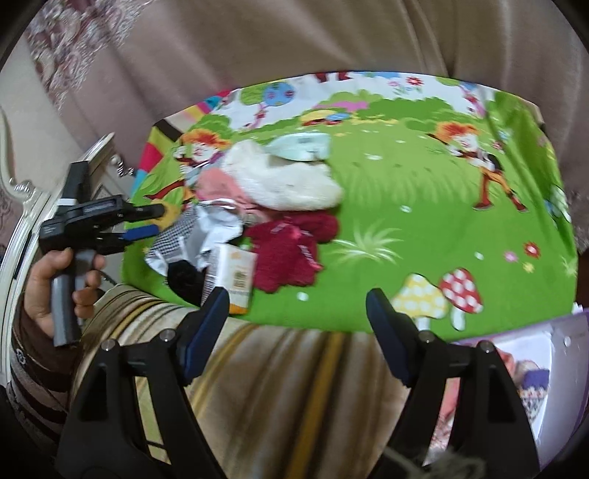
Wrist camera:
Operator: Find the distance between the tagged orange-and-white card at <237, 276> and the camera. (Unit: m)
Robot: about 0.236 m
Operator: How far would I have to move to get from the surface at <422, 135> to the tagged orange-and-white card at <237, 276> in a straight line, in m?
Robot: about 0.412 m
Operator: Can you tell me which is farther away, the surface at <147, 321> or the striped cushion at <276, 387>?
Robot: the surface at <147, 321>
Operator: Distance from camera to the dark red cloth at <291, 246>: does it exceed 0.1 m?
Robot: yep
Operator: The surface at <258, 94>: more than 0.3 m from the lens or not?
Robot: yep
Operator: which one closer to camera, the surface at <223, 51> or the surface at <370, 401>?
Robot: the surface at <370, 401>
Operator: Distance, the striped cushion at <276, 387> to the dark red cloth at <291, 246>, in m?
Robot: about 0.152 m
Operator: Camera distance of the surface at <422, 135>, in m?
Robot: about 0.372 m
